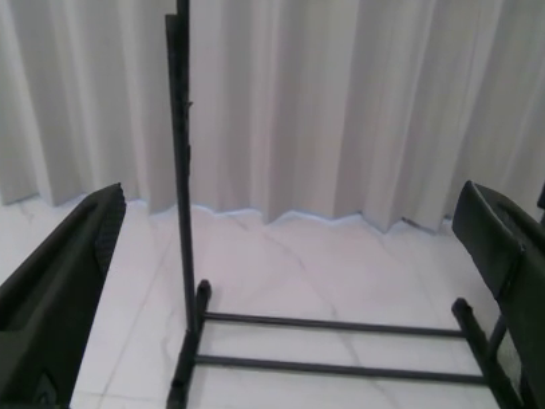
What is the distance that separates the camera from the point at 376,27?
1.311 m

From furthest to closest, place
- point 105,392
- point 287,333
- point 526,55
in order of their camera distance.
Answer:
point 526,55 > point 287,333 > point 105,392

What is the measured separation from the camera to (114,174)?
156.7 cm

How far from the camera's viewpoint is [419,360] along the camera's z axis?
107.3 cm

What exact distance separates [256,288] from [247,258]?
152 millimetres

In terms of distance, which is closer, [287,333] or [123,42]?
[287,333]

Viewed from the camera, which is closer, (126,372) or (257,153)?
(126,372)

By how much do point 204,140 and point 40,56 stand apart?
577 millimetres

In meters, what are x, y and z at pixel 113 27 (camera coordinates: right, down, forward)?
(-0.493, -0.549, 1.331)

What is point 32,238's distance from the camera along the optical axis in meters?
1.393

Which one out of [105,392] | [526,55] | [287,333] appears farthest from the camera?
[526,55]

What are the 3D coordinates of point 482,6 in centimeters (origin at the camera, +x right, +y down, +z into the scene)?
(59.9, -56.5, 125.8)

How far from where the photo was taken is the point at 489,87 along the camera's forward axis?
1364 mm

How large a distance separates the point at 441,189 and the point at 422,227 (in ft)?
0.560

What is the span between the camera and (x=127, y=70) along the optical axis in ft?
4.513

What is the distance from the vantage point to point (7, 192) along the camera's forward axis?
153.0cm

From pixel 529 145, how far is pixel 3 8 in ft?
5.543

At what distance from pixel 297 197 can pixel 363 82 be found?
46.8cm

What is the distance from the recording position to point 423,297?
50.80 inches

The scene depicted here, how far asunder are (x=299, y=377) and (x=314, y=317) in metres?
0.211

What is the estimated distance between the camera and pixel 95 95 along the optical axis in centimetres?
142.5

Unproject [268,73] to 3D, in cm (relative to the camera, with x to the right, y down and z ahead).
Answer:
(-1.2, -41.1, 136.8)
